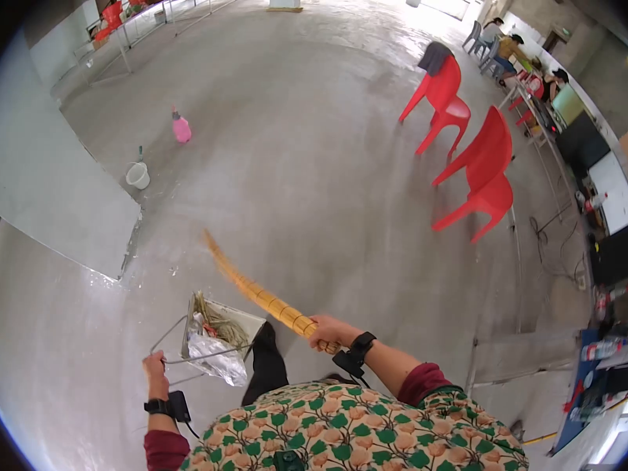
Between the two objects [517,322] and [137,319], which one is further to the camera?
[517,322]

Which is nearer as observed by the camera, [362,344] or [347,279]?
[362,344]

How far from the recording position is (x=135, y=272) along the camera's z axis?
47.68 inches

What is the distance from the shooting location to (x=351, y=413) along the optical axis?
19.8 cm

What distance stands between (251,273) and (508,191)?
1.534 metres

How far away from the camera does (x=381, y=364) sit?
0.383 m

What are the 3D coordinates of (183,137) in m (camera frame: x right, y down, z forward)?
(-0.965, -0.720, 1.489)

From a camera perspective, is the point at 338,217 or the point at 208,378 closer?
the point at 208,378

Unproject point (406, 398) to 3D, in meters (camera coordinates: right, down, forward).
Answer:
(0.147, 0.264, 0.305)

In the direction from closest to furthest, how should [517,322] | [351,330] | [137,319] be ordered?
1. [351,330]
2. [137,319]
3. [517,322]

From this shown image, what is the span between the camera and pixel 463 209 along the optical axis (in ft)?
3.873

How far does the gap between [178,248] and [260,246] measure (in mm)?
523

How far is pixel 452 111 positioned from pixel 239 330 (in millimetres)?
1821

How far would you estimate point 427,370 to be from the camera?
1.033 ft

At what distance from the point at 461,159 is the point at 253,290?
1.392 meters

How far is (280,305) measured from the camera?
600 mm

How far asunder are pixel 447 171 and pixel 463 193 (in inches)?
10.48

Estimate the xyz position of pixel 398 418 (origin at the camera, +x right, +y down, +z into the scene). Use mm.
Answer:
(83, 185, 181)

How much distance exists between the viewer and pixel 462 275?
1.351 meters

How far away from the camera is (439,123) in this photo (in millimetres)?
1425

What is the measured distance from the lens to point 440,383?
282 mm

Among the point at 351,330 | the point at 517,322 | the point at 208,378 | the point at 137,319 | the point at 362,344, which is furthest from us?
the point at 517,322

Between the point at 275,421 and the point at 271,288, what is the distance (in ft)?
3.278
